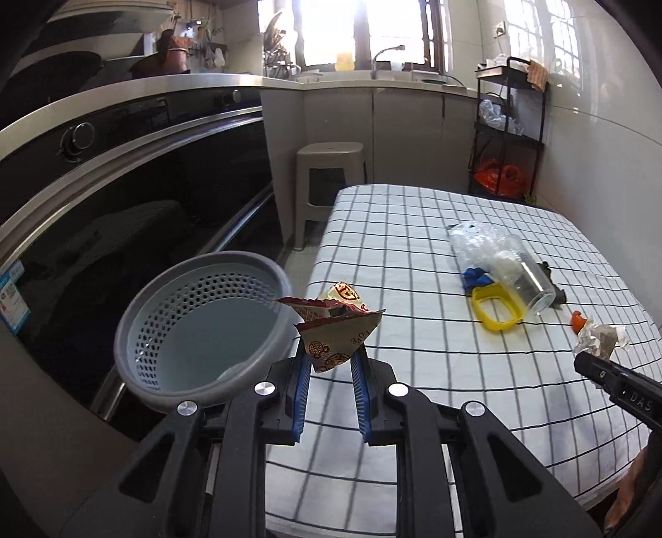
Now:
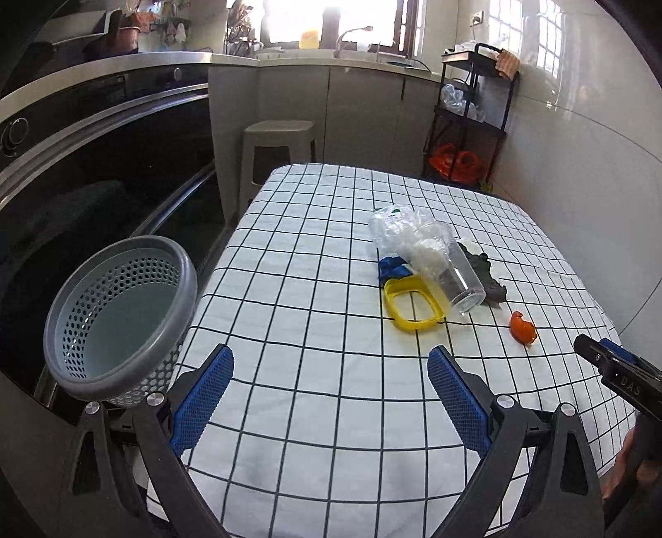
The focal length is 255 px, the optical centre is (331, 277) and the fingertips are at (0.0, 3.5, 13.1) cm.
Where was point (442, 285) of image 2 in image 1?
[519, 290]
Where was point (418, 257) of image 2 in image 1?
[497, 267]
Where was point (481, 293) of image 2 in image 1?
[552, 295]
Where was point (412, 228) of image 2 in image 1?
[490, 241]
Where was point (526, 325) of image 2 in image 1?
[584, 322]
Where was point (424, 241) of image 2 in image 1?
[501, 253]
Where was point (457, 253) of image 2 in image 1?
[529, 262]
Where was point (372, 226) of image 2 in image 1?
[453, 242]
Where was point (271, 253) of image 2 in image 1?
[363, 267]
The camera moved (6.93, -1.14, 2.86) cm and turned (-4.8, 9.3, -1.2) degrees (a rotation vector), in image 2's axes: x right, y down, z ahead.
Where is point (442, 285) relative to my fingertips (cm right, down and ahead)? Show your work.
Match in image 1: (519, 290)
Lens distortion: too large to triangulate
Depth ≈ 24.9 cm
Right of the camera ≈ 11.7 cm
Down from the camera ≈ 0.8 cm
From the fingertips = (right, down, depth) - fingertips = (11.7, 0.8, 24.9) - (0.0, 3.5, 13.1) = (11.7, -2.7, 11.8) cm
Between the fingers? no
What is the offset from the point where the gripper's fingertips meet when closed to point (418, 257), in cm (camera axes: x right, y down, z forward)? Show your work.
Match in image 1: (497, 267)
Lens distortion: too large to triangulate
Depth ≈ 28.0 cm
Right of the camera ≈ 10.0 cm
Down from the camera ≈ -2.2 cm
From the fingertips = (right, down, depth) - fingertips = (10.0, -2.2, 28.0) - (0.0, 3.5, 13.1) = (10.0, -5.7, 14.9) cm
Between the fingers? no
